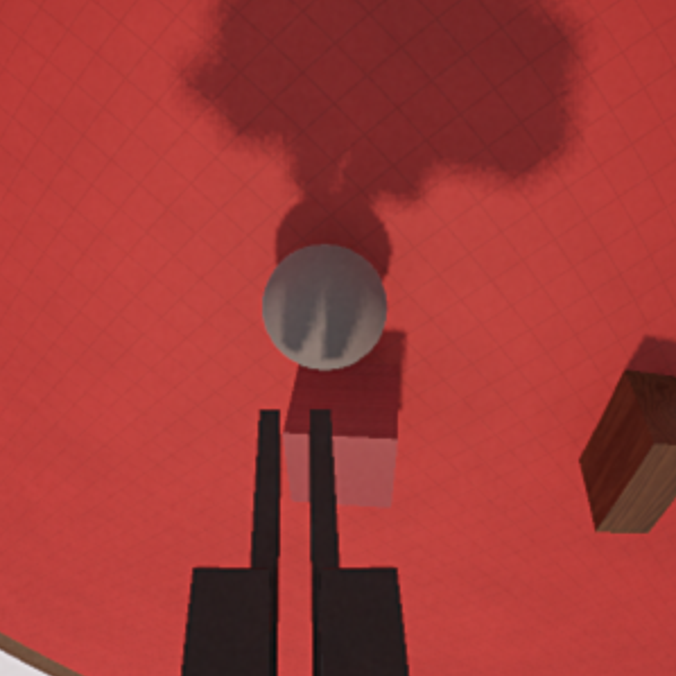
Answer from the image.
Could you check which is nearer to the camera, the ball at (324,306) or the spot at pixel (546,378)? Tell me briefly. The ball at (324,306), it seems.
What is the distance between the camera and the cube at (356,430)? Roughly is fine. Tell me briefly. 0.19 metres or so.
What's the distance to the block at (640,453) from the camera position? Roughly is fine. Tell me briefly. 0.18 metres or so.
What's the distance to the spot at pixel (200,261) from the camera position? Roughly is fine. Tell me briefly. Depth: 0.19 metres.
